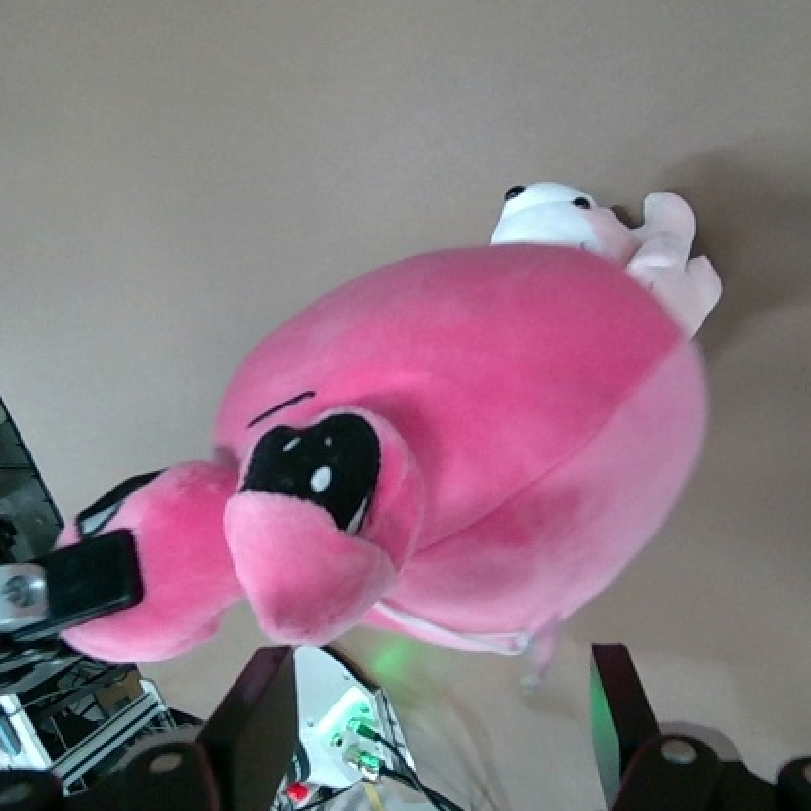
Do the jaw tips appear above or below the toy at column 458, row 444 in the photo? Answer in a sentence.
The jaw tips appear below the toy at column 458, row 444 in the photo.
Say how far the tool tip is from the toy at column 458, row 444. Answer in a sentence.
Measured at the fingertips, my distance to the toy at column 458, row 444 is 7 cm.
